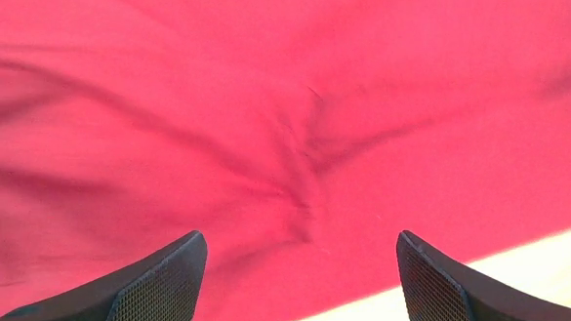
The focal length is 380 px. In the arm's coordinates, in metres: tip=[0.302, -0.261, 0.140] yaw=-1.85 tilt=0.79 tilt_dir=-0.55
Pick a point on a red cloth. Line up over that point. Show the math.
Red cloth: pixel (298, 106)
Spot straight below the gripper: (261, 199)
Offset right in the image ≈ 0.027 m
Offset up in the image ≈ 0.062 m
Image right, in the arm's axes = (cos(yaw), sin(yaw)) = (cos(-1.85), sin(-1.85)) = (-0.276, -0.961)
Image up, in the arm's axes = (-sin(yaw), cos(yaw)) = (0.961, -0.276)
Move = offset right × image right + offset up × image up = 0.027 × (-0.276, -0.961) + 0.062 × (0.961, -0.276) = (0.052, -0.043) m
New position = tip + move = (0.302, -0.261) + (0.052, -0.043) = (0.354, -0.304) m
Distance to move = √(0.052² + (-0.043)²) = 0.067 m
Lined up before moving (within 0.02 m)? 0.067 ≥ 0.02, so no
